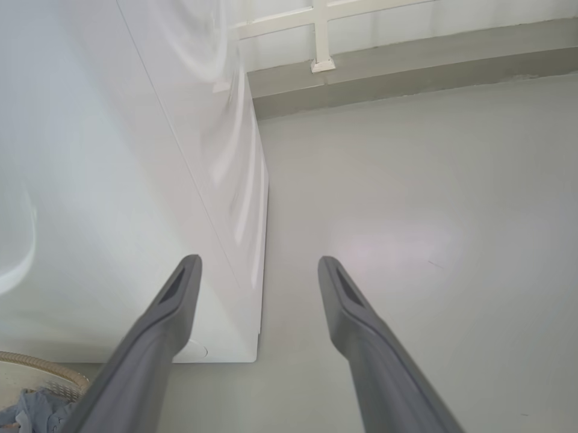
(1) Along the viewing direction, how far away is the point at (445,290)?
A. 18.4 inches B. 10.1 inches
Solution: A
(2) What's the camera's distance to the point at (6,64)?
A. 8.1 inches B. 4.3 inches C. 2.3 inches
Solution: B
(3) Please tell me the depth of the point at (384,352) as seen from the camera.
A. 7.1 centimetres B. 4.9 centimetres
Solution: A
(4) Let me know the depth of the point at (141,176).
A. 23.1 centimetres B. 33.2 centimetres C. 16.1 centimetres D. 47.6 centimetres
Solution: C
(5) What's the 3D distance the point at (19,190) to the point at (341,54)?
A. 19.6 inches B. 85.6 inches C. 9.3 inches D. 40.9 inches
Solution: D
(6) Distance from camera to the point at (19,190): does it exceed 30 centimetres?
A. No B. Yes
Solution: A
